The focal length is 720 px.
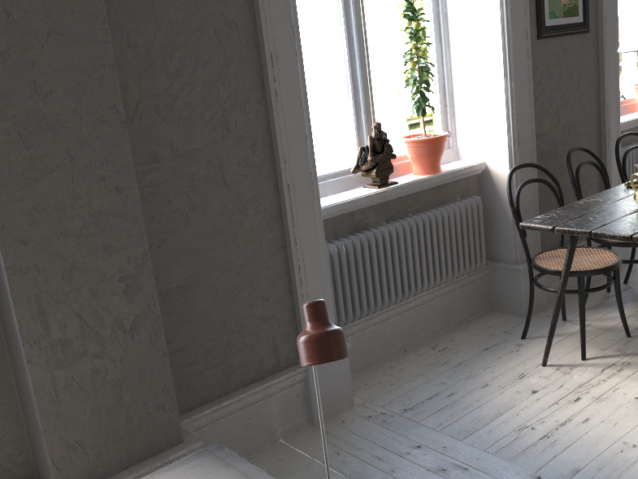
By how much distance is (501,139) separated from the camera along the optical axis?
3.97 meters

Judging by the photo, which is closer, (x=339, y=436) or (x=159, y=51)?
(x=159, y=51)

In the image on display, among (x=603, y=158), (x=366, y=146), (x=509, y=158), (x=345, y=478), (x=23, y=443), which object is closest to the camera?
(x=23, y=443)

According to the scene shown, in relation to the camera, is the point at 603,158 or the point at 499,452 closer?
the point at 499,452

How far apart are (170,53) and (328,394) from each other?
1619 millimetres

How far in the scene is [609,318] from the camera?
3.99 metres

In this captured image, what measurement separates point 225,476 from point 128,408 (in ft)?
1.91

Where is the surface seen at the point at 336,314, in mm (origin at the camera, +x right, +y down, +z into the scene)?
(87, 363, 3501)

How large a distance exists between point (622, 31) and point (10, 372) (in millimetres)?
11935

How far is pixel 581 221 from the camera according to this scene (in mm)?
3257

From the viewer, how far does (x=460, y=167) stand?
157 inches

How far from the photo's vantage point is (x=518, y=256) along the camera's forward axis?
161 inches

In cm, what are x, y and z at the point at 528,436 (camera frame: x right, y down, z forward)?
(85, 80, 293)

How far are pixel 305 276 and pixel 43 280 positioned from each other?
3.87 ft

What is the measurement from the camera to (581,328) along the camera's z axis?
3518 millimetres

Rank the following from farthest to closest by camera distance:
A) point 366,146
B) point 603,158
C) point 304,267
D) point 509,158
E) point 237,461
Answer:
point 603,158 > point 509,158 > point 366,146 > point 304,267 > point 237,461

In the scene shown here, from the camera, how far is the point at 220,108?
279 cm

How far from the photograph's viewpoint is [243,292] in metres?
2.96

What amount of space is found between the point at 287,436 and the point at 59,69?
1.80 meters

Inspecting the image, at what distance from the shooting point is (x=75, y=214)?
2284 mm

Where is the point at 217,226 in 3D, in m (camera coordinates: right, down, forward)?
(-0.40, -0.05, 2.85)

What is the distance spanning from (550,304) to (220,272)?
7.48 feet

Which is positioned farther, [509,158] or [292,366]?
[509,158]
